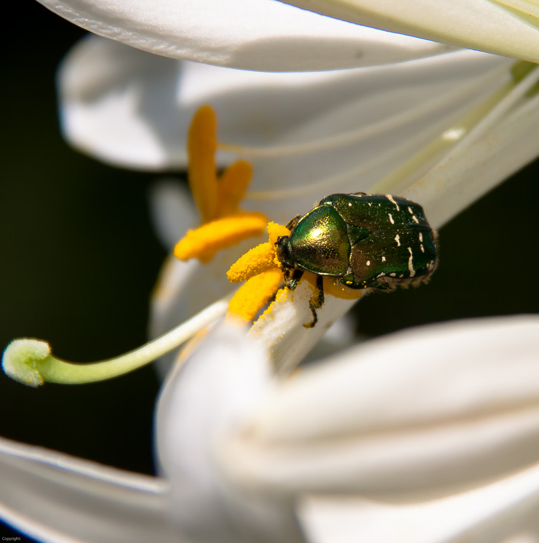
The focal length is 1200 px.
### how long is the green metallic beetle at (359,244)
I'd guess 1.9 centimetres.

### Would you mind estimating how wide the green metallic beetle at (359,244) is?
Probably around 1.1 centimetres.

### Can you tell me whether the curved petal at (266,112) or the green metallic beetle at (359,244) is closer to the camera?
The green metallic beetle is nearer.

